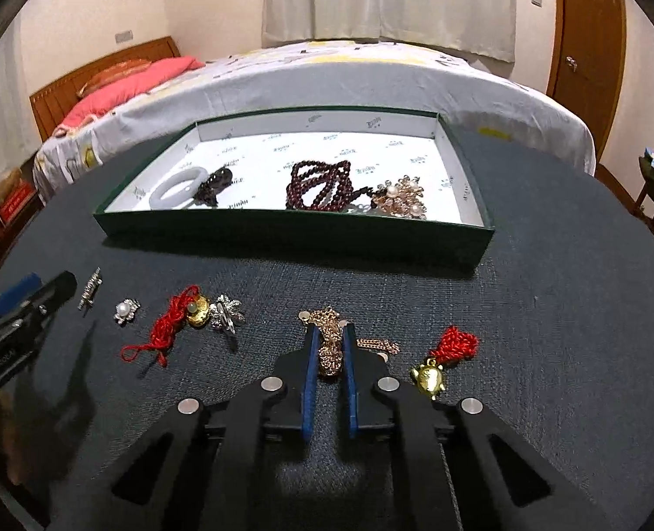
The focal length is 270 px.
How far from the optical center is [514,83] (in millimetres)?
442

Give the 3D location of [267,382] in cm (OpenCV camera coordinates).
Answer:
(-1.9, 3.7, 7.9)

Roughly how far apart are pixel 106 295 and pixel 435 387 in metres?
0.239

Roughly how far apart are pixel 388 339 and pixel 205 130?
1.201 feet

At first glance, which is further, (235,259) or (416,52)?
(416,52)

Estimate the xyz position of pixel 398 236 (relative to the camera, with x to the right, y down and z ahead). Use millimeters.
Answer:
(39, -16, 144)

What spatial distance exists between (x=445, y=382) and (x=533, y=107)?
0.526m

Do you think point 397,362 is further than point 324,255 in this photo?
No

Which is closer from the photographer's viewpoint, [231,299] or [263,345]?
[263,345]

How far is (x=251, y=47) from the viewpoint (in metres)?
1.418

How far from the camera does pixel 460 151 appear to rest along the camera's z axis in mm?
197

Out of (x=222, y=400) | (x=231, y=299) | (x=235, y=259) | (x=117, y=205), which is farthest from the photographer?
(x=117, y=205)

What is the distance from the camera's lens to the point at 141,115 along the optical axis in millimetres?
498

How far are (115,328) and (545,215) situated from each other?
1.245ft

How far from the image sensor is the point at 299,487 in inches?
3.38

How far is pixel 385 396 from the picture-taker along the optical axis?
73 millimetres

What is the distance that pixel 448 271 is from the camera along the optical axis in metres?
0.157

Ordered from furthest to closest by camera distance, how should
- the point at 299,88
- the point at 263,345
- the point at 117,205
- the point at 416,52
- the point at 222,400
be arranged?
1. the point at 416,52
2. the point at 299,88
3. the point at 117,205
4. the point at 263,345
5. the point at 222,400

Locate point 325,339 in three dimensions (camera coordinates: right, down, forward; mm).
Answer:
(-1, 37, 131)

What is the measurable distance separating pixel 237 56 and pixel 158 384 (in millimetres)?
1796

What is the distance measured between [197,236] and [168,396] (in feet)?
0.367

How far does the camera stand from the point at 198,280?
0.548ft

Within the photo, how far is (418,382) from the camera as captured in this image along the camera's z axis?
0.111 metres
